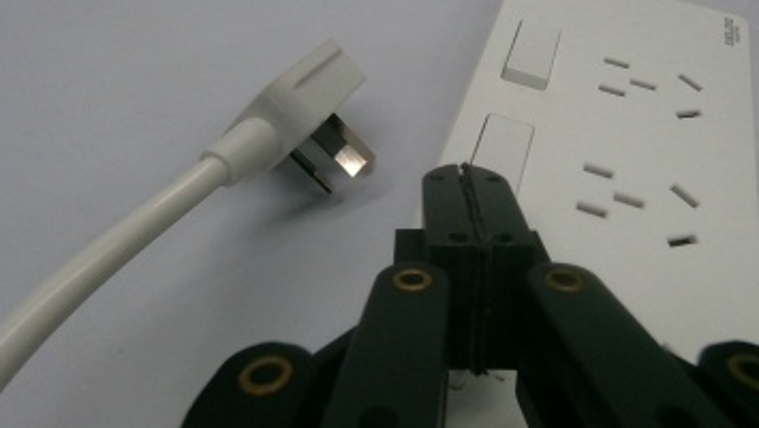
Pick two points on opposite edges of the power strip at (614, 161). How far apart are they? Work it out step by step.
Actual size ~ 8.4 cm
Edge pixels: (457, 121), (757, 198)
Size in pixels = sqrt((757 - 457)**2 + (198 - 121)**2) = 310 px
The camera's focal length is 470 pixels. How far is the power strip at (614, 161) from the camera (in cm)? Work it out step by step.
Depth = focal length * actual size / size in pixels = 470 * 8.4 / 310 = 12.7 cm
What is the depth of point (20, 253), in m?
0.132
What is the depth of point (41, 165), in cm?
14.7
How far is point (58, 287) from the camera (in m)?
0.079
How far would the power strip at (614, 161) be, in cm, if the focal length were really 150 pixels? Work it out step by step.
Depth = focal length * actual size / size in pixels = 150 * 8.4 / 310 = 4.1 cm
